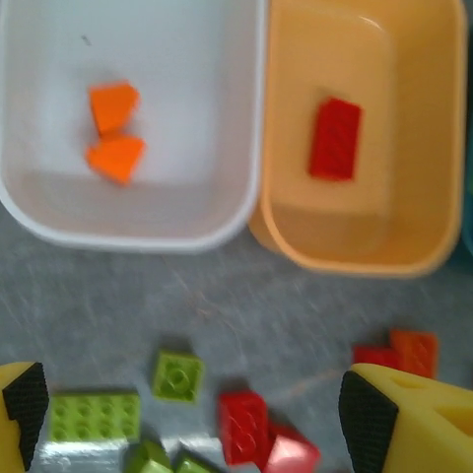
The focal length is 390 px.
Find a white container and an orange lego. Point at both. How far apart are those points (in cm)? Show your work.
White container: pixel (191, 54), depth ≈ 31.0 cm
Orange lego: pixel (115, 101), depth ≈ 26.4 cm
Difference across the image ≈ 7.5 cm
Depth difference = 31.0 - 26.4 = 4.6 cm
Total distance = √(difference across the image² + depth difference²) = √(7.5² + 4.6²) = 8.8 cm
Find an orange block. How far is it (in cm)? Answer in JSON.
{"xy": [417, 347], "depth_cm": 33.5}
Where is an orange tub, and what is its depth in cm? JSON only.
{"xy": [391, 58], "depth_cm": 35.2}
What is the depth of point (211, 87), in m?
0.313
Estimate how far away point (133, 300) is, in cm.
29.8
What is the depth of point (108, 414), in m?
0.278
